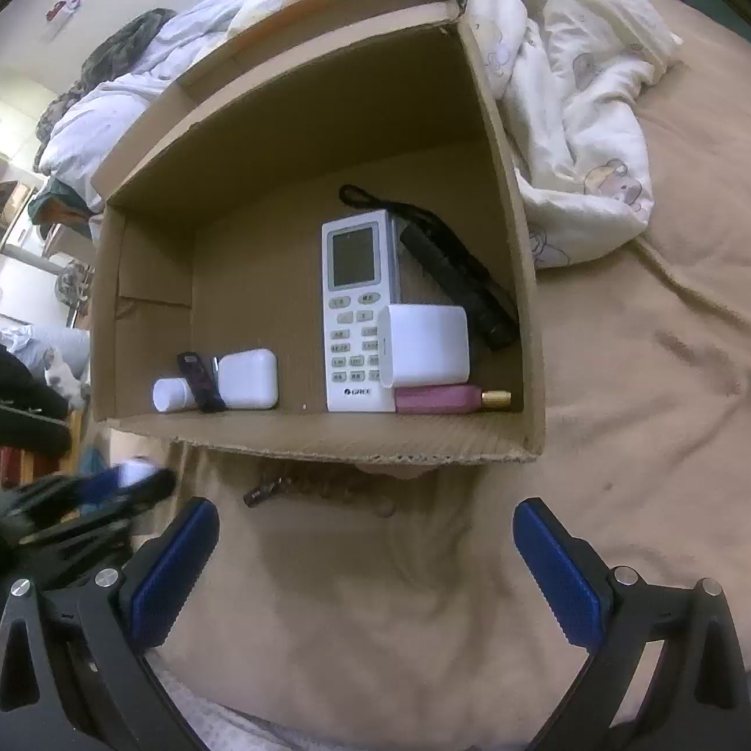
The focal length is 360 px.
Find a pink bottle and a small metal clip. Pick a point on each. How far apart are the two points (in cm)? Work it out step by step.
Pink bottle: at (443, 399), depth ≈ 17.7 cm
Small metal clip: at (268, 490), depth ≈ 22.9 cm
Gap in the image plane ≈ 12.2 cm
Depth gap = 22.9 - 17.7 = 5.2 cm
Total distance = √(gap in the image plane² + depth gap²) = √(12.2² + 5.2²) = 13.3 cm
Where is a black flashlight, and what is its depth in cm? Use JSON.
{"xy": [457, 282], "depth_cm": 18.0}
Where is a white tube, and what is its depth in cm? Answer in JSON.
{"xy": [172, 394], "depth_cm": 24.3}
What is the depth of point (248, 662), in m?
0.208
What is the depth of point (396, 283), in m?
0.192
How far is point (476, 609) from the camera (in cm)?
15.9
